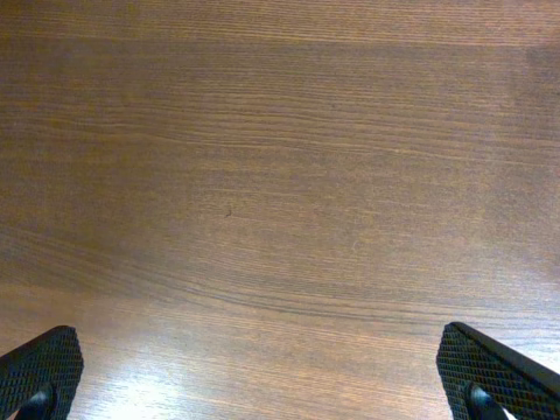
Estimate how far pixel <56, 252> lies from pixel <512, 223> in the physical scene.
(a) 46.7 centimetres (b) 70.1 centimetres
a
Estimate how far pixel <161, 209> lies from pixel <138, 236> in the physical scene.
(a) 3.9 centimetres (b) 2.0 centimetres (c) 7.7 centimetres (d) 1.0 centimetres
a
Estimate how far pixel <161, 294> lies from pixel <355, 48> in the physical scene.
(a) 31.6 centimetres (b) 17.7 centimetres
a
